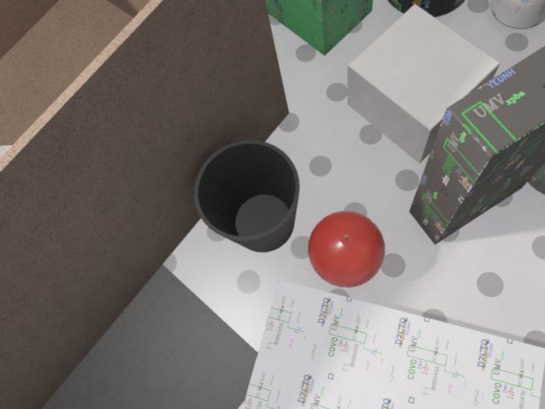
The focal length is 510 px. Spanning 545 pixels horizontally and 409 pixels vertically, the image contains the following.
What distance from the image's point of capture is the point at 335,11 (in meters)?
0.456

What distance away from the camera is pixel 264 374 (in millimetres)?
393

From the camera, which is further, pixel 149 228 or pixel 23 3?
pixel 23 3

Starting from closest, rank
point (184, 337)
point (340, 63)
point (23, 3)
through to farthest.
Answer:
point (184, 337) < point (340, 63) < point (23, 3)

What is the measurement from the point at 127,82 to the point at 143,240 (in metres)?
0.153

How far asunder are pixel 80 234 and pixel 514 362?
31.6 cm

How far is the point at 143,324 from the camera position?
43.5 cm

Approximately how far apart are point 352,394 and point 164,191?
20.5 centimetres

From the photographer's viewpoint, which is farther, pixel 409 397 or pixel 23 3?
pixel 23 3

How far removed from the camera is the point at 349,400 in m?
0.379

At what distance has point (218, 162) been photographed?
392 mm

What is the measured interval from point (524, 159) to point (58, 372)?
37.7cm

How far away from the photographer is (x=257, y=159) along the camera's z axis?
40.4 centimetres

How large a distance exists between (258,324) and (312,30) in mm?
271

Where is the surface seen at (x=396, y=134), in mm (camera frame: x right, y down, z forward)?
(107, -60, 442)

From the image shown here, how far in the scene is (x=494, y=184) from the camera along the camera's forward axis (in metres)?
0.334

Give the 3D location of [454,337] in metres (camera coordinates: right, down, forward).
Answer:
(0.136, 0.100, 0.383)

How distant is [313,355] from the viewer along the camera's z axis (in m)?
0.393

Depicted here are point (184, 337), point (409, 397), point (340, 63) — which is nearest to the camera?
point (409, 397)

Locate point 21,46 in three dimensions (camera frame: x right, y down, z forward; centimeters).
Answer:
(-26.9, -17.0, 54.9)

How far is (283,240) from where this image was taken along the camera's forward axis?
16.52 inches

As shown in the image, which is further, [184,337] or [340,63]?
[340,63]

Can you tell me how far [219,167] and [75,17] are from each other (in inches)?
11.32
